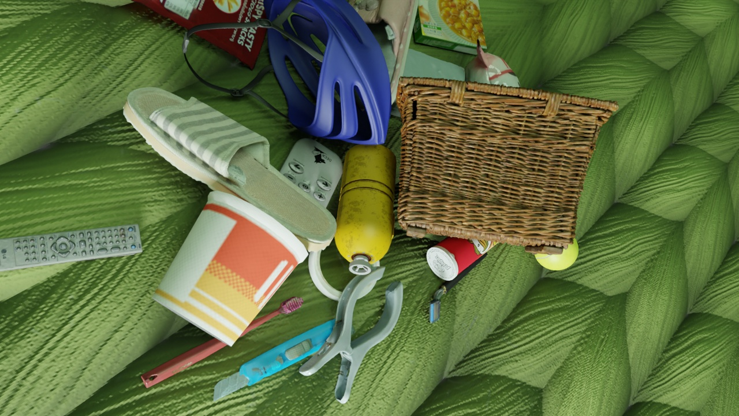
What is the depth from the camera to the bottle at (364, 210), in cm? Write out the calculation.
Opposite edges: (373, 145), (360, 275)
Actual size across the line of sight ≈ 16.2 cm
Size in pixels = sqrt((373 - 360)^2 + (275 - 145)^2) = 131 px
Focal length ≈ 530 px
Depth = focal length * actual size / size in pixels = 530 * 16.2 / 131 = 65.5 cm
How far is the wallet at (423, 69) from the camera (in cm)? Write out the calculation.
Opposite edges: (414, 49), (395, 116)
Actual size across the line of sight ≈ 10.2 cm
Size in pixels = sqrt((414 - 395)^2 + (116 - 49)^2) = 70 px
Depth = focal length * actual size / size in pixels = 530 * 10.2 / 70 = 77.2 cm
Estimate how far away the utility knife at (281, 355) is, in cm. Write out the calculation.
Opposite edges: (214, 390), (331, 331)
Actual size across the line of sight ≈ 15.1 cm
Size in pixels = sqrt((331 - 214)^2 + (390 - 331)^2) = 131 px
Depth = focal length * actual size / size in pixels = 530 * 15.1 / 131 = 61.1 cm
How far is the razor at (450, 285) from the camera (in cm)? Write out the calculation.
Opposite edges: (486, 253), (433, 322)
Actual size across the line of sight ≈ 12.3 cm
Size in pixels = sqrt((486 - 433)^2 + (322 - 253)^2) = 87 px
Depth = focal length * actual size / size in pixels = 530 * 12.3 / 87 = 74.9 cm
